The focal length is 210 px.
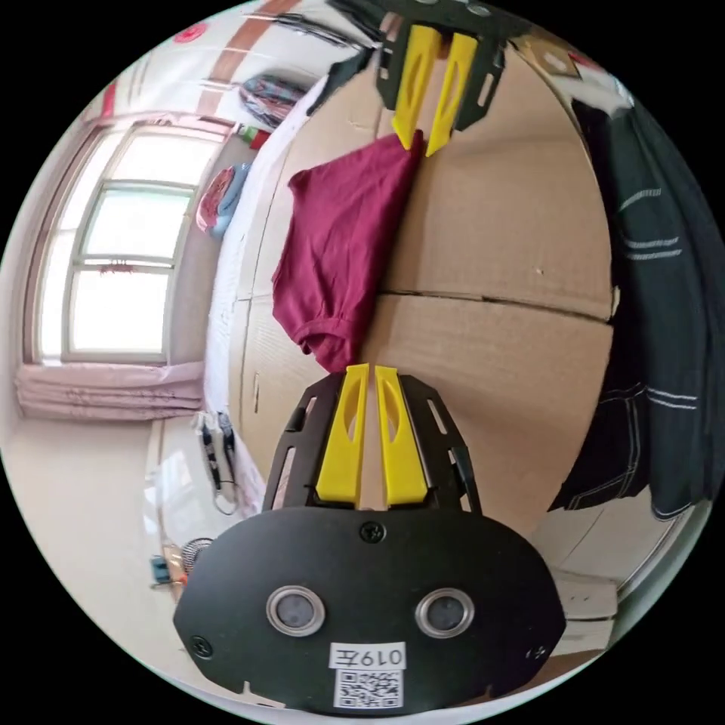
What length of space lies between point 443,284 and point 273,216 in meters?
0.693

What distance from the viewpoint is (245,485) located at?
2.647 feet

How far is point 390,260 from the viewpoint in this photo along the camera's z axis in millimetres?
234

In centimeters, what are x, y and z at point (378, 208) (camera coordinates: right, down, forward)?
(1.3, -18.5, 20.7)

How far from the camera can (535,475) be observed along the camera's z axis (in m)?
0.131

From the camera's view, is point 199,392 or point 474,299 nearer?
point 474,299

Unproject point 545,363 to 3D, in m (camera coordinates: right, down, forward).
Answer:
(0.139, -0.003, 0.131)

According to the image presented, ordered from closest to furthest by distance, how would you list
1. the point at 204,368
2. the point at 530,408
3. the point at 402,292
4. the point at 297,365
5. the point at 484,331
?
the point at 530,408 → the point at 484,331 → the point at 402,292 → the point at 297,365 → the point at 204,368

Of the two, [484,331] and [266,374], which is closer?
[484,331]

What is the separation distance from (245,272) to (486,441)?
983 mm

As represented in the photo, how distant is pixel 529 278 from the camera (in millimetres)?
135

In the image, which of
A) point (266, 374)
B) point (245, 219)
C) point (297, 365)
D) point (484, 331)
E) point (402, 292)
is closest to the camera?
point (484, 331)

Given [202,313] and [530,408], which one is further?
[202,313]

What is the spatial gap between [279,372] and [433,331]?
0.360 meters

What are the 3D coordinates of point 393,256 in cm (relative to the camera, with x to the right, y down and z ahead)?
(3.1, -13.2, 23.1)

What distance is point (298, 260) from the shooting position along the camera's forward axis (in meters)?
0.339

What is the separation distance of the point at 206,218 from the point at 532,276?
256.0cm

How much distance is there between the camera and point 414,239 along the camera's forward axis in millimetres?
210

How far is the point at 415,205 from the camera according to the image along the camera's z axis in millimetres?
204

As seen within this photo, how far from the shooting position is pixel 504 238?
14.4 cm

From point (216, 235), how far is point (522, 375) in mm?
2853

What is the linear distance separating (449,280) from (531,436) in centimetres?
15.7

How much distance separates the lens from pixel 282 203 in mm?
523
